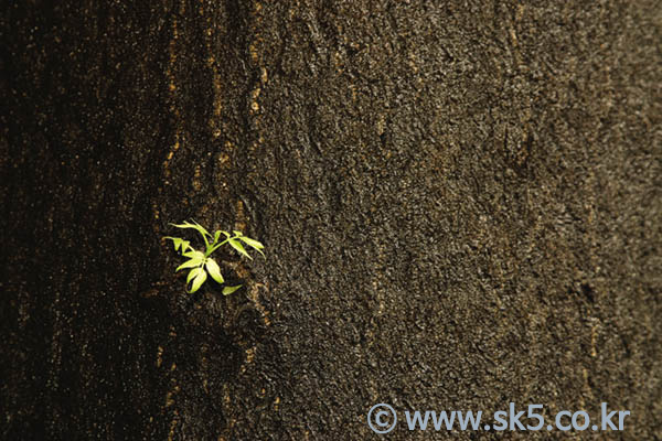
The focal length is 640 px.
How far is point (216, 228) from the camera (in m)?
0.62
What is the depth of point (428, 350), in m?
0.62
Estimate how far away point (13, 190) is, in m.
0.66
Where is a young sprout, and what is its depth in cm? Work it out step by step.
Position in the image: (204, 259)
Edges: (177, 267), (264, 246)
Span in pixels = √((264 − 177)² + (267 − 246)²) = 89 px
Real span ≈ 8.5 cm
Distance = focal length × real span / span in pixels = 640 × 8.5 / 89 = 61.1 cm
